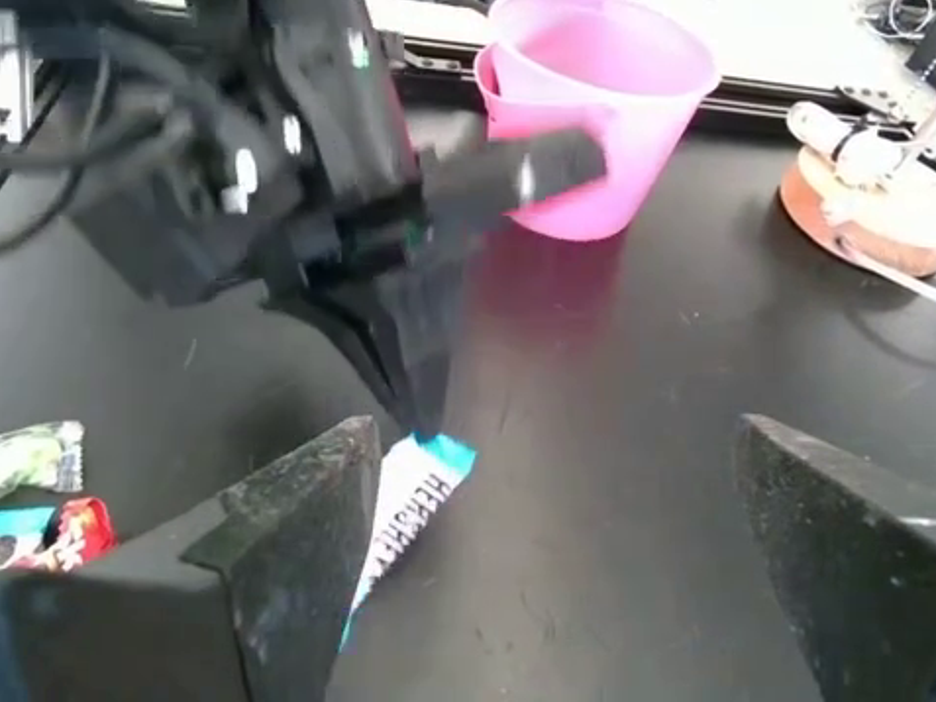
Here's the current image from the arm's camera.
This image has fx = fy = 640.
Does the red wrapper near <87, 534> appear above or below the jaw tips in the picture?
Below.
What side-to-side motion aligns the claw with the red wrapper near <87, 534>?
Left 16.3cm.
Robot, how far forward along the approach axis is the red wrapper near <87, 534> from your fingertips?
10.0cm.
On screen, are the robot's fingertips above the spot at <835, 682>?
Yes.
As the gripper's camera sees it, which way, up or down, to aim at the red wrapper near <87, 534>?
Down.
